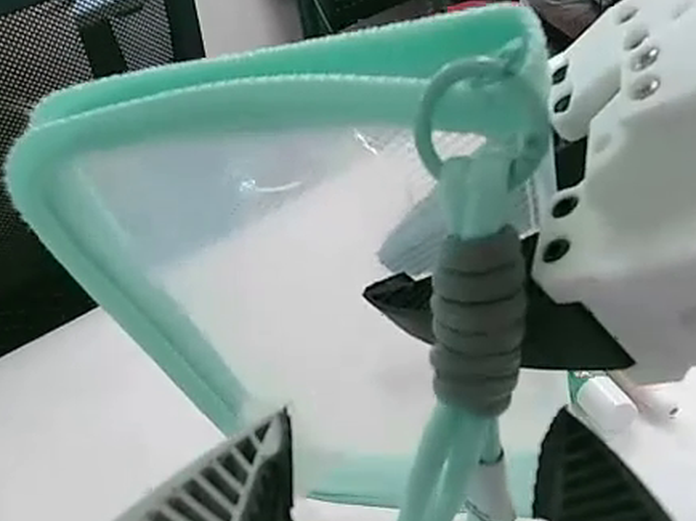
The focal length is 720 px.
distance from camera to the point at <656, 406> in cm? Return JSON. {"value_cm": 33.6}
How far off is the point at <573, 512> from whoever took this picture in cm? Return JSON. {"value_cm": 10.0}
From where this photo was taken, how far away is the point at <125, 377> in cm? Return JSON. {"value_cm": 48.0}
If you measured from the camera, would the point at <114, 489> or the point at <87, 359> be closer? Return JSON. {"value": "point at <114, 489>"}
